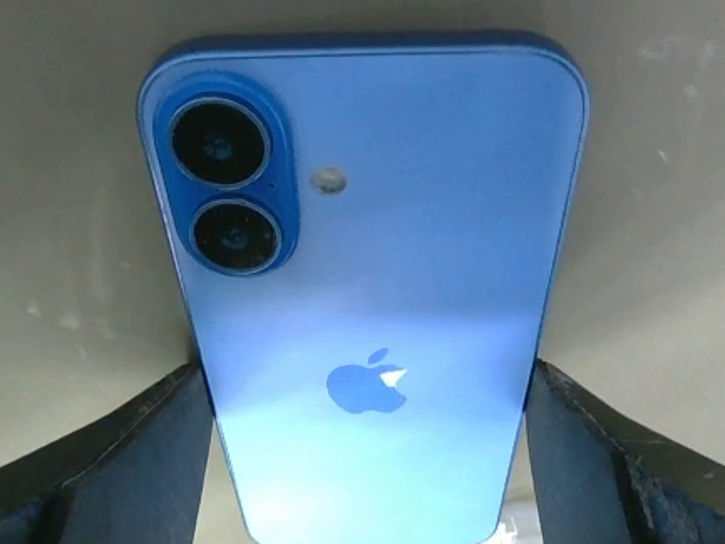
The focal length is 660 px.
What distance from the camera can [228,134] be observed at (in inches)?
3.98

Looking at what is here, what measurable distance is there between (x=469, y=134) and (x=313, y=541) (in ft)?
0.410

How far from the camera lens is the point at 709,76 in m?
0.121

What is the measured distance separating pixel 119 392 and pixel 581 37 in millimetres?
119

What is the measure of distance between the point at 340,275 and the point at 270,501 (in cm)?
7.6

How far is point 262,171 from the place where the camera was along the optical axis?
0.105m

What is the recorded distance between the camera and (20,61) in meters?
0.099

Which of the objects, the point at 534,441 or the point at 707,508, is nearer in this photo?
the point at 707,508

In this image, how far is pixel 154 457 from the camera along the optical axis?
0.347 ft

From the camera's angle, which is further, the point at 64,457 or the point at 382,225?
the point at 382,225

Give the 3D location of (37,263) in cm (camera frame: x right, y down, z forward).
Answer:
(-6.1, -0.2, 12.2)

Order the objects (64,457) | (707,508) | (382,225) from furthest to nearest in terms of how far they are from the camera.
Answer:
(382,225) > (64,457) > (707,508)

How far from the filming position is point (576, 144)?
10.8 centimetres

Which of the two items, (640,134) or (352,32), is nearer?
(352,32)

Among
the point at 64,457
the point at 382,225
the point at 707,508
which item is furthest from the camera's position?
the point at 382,225

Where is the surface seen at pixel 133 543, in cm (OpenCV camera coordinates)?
(-3.4, 4.0, 9.5)

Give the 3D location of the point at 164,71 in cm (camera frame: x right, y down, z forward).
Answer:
(-2.9, -3.0, 9.7)

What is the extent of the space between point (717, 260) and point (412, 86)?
94mm

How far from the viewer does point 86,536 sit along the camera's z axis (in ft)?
0.264

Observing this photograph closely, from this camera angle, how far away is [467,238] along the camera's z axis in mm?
117

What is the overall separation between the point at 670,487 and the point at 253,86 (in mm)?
79

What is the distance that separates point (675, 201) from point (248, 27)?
0.308 feet

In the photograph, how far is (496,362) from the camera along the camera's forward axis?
0.137m
